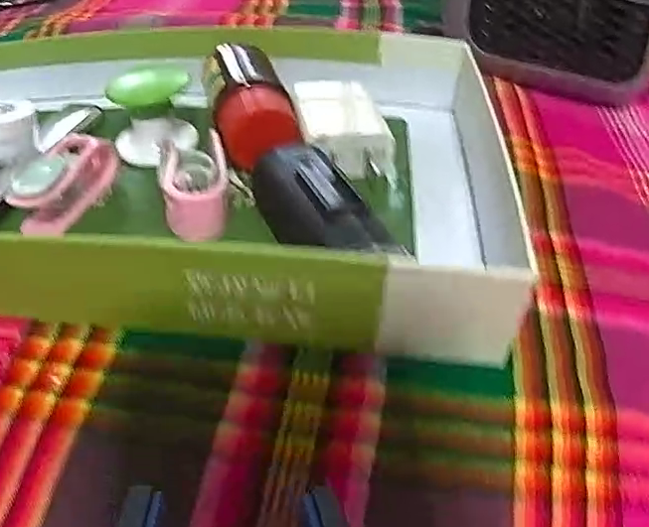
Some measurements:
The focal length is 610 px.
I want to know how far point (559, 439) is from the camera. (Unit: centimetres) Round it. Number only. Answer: 15
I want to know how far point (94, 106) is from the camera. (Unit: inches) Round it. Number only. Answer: 10
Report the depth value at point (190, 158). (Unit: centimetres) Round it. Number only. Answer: 21
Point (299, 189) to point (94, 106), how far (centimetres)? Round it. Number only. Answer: 12
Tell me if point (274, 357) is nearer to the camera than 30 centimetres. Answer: yes
